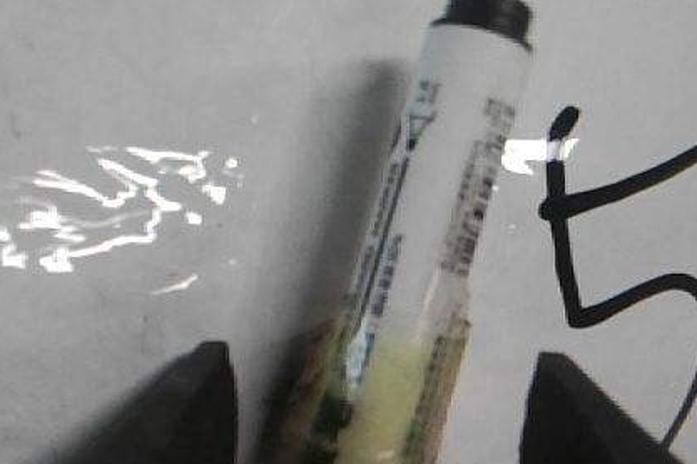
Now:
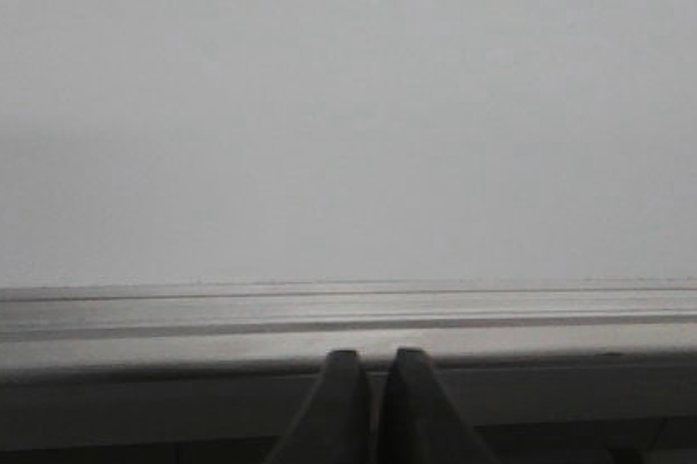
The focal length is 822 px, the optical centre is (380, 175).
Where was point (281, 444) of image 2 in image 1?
on the gripper
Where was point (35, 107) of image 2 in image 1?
out of view
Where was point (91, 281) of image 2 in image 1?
out of view
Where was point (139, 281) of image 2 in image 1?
out of view
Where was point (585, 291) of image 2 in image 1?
out of view
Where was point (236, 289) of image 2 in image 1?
out of view
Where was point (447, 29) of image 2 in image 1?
out of view
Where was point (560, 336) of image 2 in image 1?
out of view
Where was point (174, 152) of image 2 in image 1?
out of view
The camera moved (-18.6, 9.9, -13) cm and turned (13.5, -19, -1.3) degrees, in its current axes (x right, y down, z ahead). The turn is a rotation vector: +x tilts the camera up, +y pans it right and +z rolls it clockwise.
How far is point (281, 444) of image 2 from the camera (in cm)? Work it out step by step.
In image 1: it moves with the camera, so can't triangulate
Depth by eye ~ 8.6 cm
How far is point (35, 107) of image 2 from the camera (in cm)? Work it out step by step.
In image 1: out of view, so can't triangulate
Depth by eye ~ 18.2 cm
